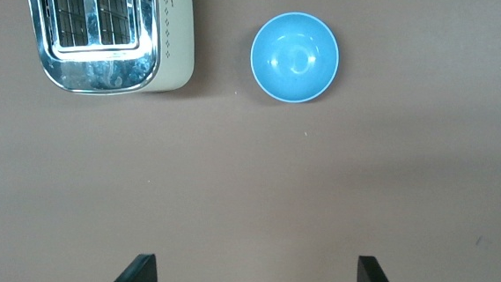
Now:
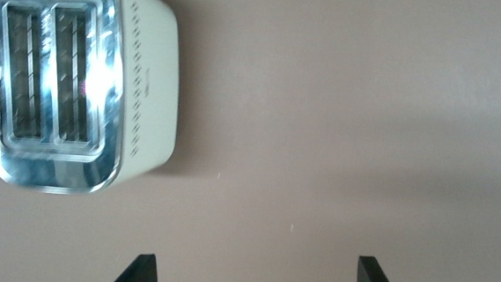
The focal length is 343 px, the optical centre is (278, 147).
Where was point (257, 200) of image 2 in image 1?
[271, 111]
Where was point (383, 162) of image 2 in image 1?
[381, 66]
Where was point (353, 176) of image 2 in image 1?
[355, 81]
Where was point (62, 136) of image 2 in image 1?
[102, 41]
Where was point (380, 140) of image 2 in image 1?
[377, 46]
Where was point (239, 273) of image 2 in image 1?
[261, 181]
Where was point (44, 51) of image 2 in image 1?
out of view
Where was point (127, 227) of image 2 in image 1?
[154, 150]
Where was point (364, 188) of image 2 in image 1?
[366, 91]
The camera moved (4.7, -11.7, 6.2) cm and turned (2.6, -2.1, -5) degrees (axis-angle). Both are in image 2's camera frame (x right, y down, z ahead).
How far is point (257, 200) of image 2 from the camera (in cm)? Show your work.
Match in image 1: (271, 111)
Lens distortion: small
Corrected for the turn = (271, 111) rotated by (-2.6, 2.1, 5) degrees = (286, 127)
Disparity in y = 127 - 200 = -73 px
Pixels from centre = 127 - 147 = -20 px
Depth = (focal length * move down - pixels from centre * move ahead) / disparity = (343 * (-11.7) - (-20) * 6.2) / (-73) = (-4013.1 - (-124)) / (-73) = -3889.1 / (-73) = 53.3 cm
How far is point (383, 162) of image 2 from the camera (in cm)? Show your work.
Match in image 1: (381, 66)
Lens distortion: small
Corrected for the turn = (381, 66) rotated by (-2.6, 2.1, 5) degrees = (400, 91)
Disparity in y = 91 - 162 = -71 px
Pixels from centre = 91 - 147 = -56 px
Depth = (focal length * move down - pixels from centre * move ahead) / disparity = (343 * (-11.7) - (-56) * 6.2) / (-71) = (-4013.1 - (-347.2)) / (-71) = -3665.9 / (-71) = 51.6 cm
